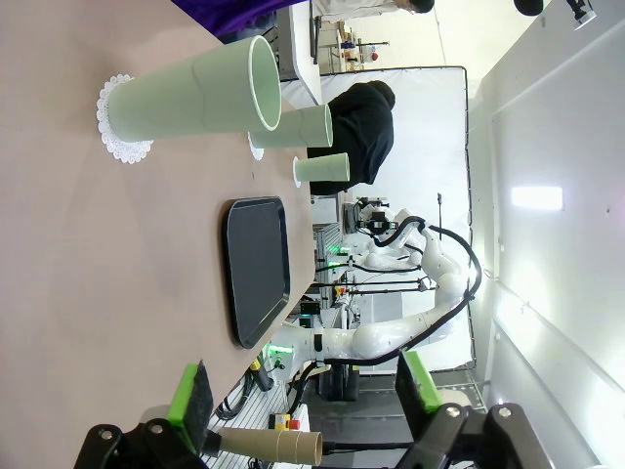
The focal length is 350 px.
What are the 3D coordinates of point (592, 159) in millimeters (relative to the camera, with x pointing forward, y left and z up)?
(1829, -1956, 555)

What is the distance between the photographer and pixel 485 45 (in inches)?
150.76

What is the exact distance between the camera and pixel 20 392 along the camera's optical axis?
7.08 inches

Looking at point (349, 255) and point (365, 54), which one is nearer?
point (349, 255)

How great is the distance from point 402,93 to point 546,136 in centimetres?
156.1

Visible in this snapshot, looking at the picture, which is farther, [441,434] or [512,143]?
[512,143]

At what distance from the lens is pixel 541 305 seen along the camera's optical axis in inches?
106.27

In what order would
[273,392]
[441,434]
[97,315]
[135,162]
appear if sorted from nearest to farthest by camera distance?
[441,434] < [97,315] < [135,162] < [273,392]

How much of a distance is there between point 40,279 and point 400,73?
3.821 metres

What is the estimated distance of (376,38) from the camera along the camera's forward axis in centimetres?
437.1

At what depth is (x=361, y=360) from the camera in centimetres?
109.1

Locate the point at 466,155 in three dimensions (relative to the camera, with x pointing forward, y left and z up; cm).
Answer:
(351.0, -171.9, 91.7)

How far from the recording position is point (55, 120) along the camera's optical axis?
0.229 metres

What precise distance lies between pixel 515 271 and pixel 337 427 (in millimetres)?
2728

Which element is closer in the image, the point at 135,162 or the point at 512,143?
the point at 135,162

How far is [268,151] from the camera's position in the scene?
2.658 feet

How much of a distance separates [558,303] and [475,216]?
170.2cm

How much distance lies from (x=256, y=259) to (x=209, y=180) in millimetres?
226

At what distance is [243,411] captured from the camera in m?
0.923

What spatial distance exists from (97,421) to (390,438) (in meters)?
4.032

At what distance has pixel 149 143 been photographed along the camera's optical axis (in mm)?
366

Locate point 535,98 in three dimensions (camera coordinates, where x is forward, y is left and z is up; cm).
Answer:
(250.8, -202.0, 126.1)

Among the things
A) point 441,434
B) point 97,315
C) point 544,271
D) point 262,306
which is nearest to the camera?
point 441,434
